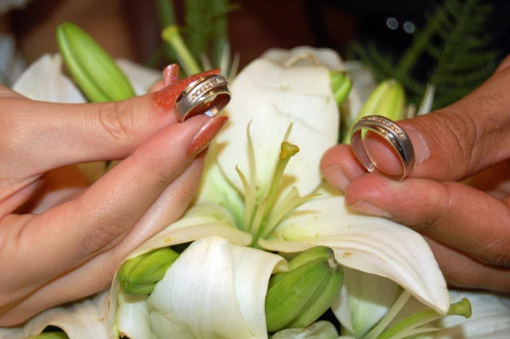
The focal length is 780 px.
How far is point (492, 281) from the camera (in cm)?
27.4
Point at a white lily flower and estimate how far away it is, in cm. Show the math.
Pixel: (287, 207)
Edge pixels: (224, 129), (443, 313)
Apparent size = sqrt((443 - 224)**2 + (313 - 129)**2) = 286 px
True size ~ 9.9 cm
Depth = focal length * true size / apparent size = 780 * 9.9 / 286 = 27.0 cm
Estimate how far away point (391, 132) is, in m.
0.24
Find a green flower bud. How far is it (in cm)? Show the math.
Pixel: (303, 289)
Edge pixels: (267, 330), (334, 254)
Apparent size = sqrt((334 - 267)**2 + (330 - 254)**2) = 101 px
True size ~ 2.9 cm
Depth = focal length * true size / apparent size = 780 * 2.9 / 101 = 22.4 cm
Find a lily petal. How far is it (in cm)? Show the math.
Pixel: (365, 247)
Edge pixels: (289, 216), (445, 282)
Apparent size = sqrt((445 - 289)**2 + (282 - 216)**2) = 169 px
True size ~ 5.3 cm
Depth = focal length * true size / apparent size = 780 * 5.3 / 169 = 24.5 cm
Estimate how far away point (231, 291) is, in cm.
21.8
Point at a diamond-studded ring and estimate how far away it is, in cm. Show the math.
Pixel: (389, 137)
Edge pixels: (355, 124), (414, 165)
Apparent size = sqrt((414 - 355)**2 + (165 - 124)**2) = 72 px
True size ~ 2.2 cm
Depth = focal length * true size / apparent size = 780 * 2.2 / 72 = 23.8 cm
